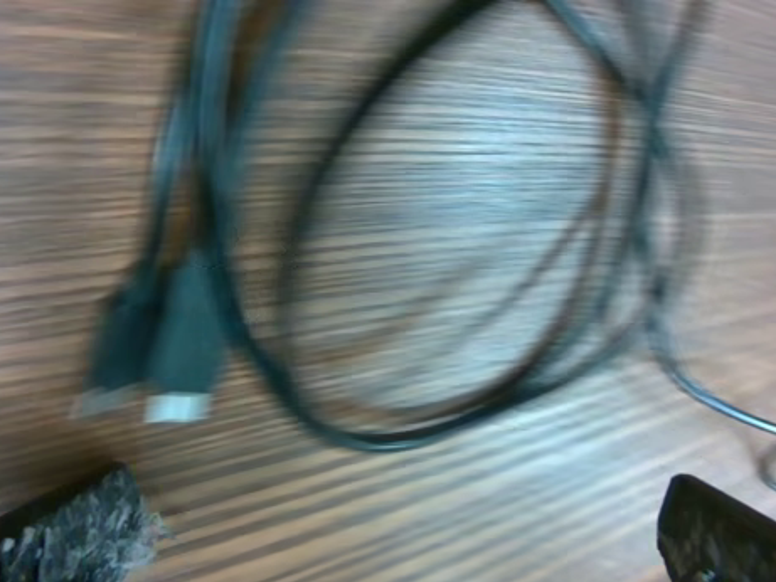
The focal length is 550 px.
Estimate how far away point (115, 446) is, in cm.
9.8
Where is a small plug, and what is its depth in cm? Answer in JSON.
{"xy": [187, 359], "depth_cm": 9.8}
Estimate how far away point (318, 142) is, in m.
0.100
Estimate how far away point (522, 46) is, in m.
0.116
